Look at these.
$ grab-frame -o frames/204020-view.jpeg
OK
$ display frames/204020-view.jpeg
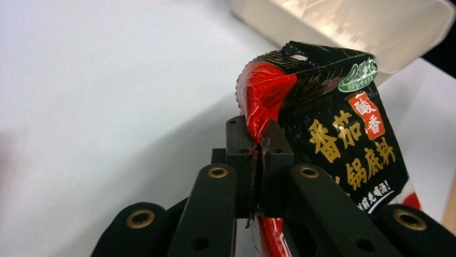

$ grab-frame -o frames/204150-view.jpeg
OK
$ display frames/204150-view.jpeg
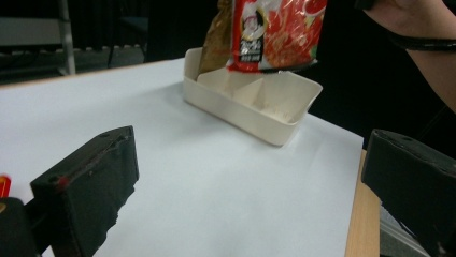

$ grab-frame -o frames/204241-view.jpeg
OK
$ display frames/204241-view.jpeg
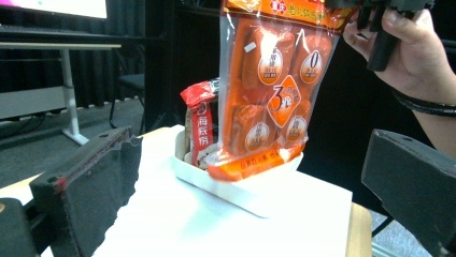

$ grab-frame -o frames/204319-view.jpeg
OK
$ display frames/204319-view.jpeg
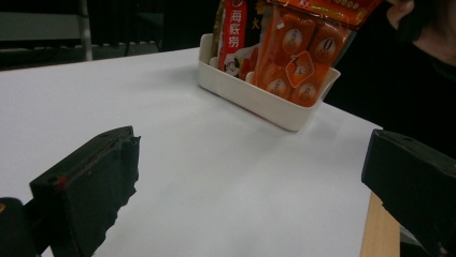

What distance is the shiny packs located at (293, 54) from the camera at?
Around 13.3 inches.

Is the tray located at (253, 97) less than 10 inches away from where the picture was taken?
nope

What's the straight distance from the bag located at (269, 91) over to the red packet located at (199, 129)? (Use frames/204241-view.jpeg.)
Estimated: 7.6 inches.

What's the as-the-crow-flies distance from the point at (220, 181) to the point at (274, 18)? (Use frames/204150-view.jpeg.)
Around 8.4 inches, point to point.

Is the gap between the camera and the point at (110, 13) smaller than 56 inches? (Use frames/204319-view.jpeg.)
nope

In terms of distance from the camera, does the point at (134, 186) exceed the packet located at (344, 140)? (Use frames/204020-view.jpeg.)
yep

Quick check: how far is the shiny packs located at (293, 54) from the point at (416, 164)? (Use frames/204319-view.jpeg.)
Roughly 11.7 inches.

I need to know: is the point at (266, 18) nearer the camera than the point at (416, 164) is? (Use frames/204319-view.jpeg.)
nope

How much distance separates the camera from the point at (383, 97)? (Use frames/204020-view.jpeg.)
It's about 11.7 inches away.

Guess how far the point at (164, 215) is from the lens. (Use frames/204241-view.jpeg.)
That's 15.2 inches.

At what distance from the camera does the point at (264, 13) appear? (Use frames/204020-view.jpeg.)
It's about 11.0 inches away.

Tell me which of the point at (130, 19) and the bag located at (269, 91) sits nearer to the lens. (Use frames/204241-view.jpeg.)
Looks like the bag located at (269, 91).

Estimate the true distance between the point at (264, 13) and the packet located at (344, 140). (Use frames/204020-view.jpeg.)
The distance is about 8.2 inches.

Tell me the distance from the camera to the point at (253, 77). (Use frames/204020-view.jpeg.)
3.9 inches, roughly.

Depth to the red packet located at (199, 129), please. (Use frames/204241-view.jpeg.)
I'd estimate 16.5 inches.

